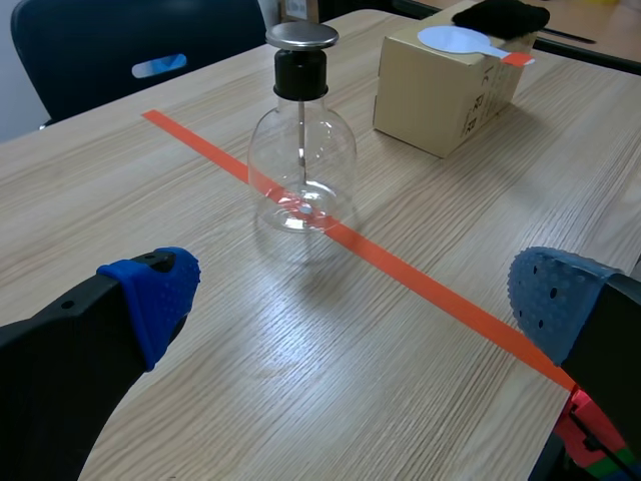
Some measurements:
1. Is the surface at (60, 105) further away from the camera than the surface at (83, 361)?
yep
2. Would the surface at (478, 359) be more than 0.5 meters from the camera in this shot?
nope
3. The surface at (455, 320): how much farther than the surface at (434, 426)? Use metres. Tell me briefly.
I'd say 0.050 meters.
